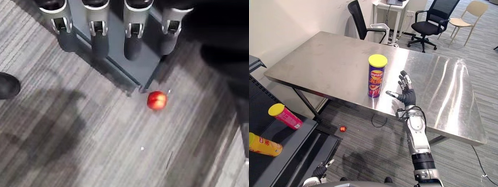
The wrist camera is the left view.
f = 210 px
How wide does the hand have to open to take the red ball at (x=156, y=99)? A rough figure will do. 7 cm
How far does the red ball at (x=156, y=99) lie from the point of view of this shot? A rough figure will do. 71 cm
